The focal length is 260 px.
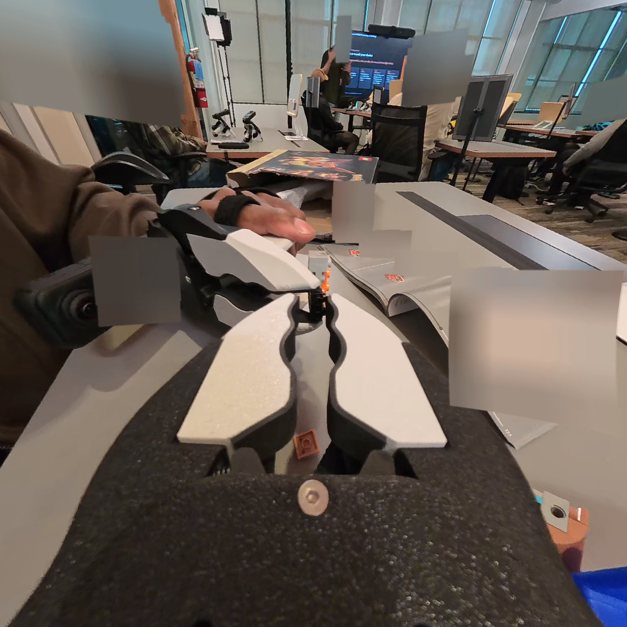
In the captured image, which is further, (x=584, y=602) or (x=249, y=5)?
(x=249, y=5)

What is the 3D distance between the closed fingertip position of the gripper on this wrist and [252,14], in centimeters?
724.2

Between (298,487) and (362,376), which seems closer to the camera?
(298,487)

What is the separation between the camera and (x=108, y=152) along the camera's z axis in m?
3.537

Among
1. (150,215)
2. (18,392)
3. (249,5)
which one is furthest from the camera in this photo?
(249,5)

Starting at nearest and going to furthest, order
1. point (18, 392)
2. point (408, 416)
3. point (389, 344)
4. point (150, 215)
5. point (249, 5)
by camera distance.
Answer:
point (408, 416)
point (389, 344)
point (18, 392)
point (150, 215)
point (249, 5)

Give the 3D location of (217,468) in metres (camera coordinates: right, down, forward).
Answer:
(-0.022, 0.036, 0.060)

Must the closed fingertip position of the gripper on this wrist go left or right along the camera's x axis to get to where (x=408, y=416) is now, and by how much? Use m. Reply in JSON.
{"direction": "right", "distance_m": 0.025}

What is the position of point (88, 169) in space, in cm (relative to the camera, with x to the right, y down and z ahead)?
(-28.6, -18.3, 33.5)

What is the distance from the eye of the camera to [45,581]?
0.043m

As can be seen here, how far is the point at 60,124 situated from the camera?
2.634 metres

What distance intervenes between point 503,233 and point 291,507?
618 mm

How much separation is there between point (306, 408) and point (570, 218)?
4.267 m

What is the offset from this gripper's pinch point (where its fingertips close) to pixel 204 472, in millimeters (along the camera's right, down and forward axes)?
(-23, 43, -88)

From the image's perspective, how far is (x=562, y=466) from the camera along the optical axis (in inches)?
7.35

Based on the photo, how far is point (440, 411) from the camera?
0.072 metres

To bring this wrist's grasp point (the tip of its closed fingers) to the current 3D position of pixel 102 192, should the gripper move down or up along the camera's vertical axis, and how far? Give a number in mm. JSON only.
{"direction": "up", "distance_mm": 147}

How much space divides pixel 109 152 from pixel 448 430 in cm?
496.3

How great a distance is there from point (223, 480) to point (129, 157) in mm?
573

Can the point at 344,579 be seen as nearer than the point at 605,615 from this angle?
Yes

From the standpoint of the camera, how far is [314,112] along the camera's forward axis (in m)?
3.604

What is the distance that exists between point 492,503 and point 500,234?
1.913 feet

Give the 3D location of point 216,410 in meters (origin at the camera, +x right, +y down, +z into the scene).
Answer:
(-0.026, 0.026, 0.070)

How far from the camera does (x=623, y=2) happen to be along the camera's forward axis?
416.5cm

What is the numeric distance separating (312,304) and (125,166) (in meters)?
0.456

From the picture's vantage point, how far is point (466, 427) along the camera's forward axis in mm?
68

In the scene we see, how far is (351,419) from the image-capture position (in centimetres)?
6.9
